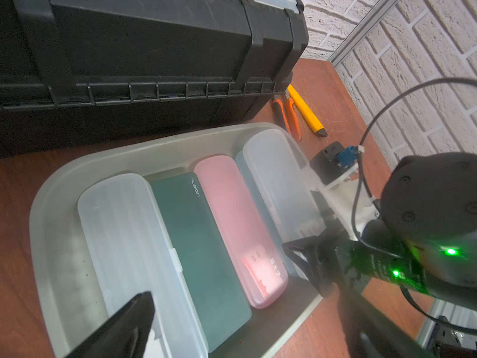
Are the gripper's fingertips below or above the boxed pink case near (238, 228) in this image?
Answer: below
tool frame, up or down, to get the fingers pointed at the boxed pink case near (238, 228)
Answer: down
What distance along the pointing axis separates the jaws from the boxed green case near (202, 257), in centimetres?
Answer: 12.5
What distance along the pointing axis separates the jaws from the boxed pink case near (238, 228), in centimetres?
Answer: 18.0
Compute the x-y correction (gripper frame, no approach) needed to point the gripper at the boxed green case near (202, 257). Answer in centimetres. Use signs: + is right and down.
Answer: -5.8, 10.3
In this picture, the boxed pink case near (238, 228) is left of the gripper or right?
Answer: left
